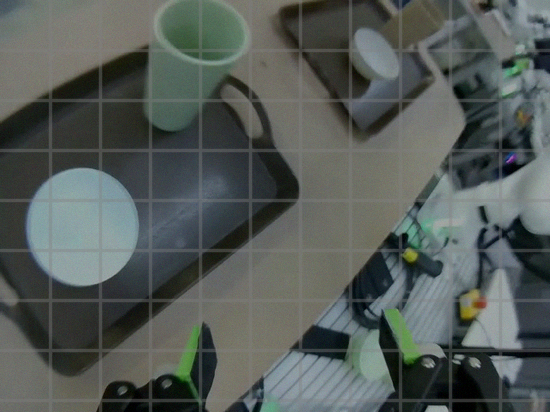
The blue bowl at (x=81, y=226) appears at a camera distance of 25.7 cm.
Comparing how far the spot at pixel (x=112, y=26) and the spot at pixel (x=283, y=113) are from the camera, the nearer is the spot at pixel (x=112, y=26).
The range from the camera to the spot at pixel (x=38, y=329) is 25.0 cm.
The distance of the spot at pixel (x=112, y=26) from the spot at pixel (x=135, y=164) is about 22.1 cm.
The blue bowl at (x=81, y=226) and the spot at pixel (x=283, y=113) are 35.1 cm apart.
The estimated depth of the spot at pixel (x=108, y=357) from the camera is 29.0 cm.
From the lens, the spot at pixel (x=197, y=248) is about 37.8 cm away.
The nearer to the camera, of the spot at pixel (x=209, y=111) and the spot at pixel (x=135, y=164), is the spot at pixel (x=135, y=164).
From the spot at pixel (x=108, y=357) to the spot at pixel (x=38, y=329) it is 8.5 cm.
